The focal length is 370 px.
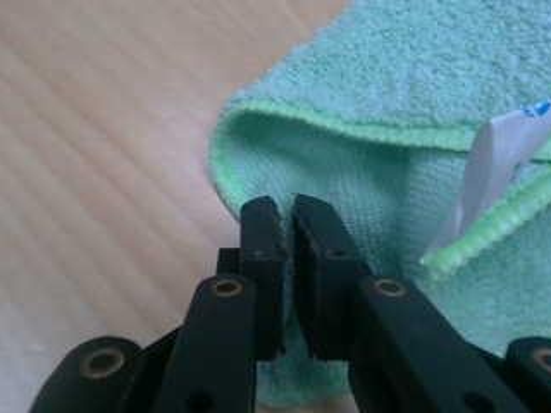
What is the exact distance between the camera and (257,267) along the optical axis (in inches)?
3.02

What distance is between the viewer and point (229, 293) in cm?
7.0

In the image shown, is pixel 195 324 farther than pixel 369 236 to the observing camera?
No

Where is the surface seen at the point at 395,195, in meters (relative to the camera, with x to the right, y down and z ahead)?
(0.032, -0.003, 0.104)

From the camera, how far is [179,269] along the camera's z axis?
0.111 metres

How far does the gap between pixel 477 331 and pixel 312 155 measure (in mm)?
63

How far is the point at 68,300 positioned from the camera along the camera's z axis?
10.6 centimetres

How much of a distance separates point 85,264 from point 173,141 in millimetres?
49

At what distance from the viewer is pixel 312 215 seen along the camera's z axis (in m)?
0.095

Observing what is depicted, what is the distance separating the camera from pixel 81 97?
136 mm

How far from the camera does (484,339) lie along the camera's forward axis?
94 mm

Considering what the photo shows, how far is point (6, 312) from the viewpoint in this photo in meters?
0.104

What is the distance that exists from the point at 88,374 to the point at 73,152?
0.096 metres

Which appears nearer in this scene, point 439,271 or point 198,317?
point 198,317

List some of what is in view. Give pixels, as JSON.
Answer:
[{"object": "white label", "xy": [496, 155]}, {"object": "cloth", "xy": [419, 52]}]

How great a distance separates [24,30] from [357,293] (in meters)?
0.169

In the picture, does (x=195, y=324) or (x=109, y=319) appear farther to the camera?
(x=109, y=319)

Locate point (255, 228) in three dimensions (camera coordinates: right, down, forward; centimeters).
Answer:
(-0.5, 0.5, 8.8)
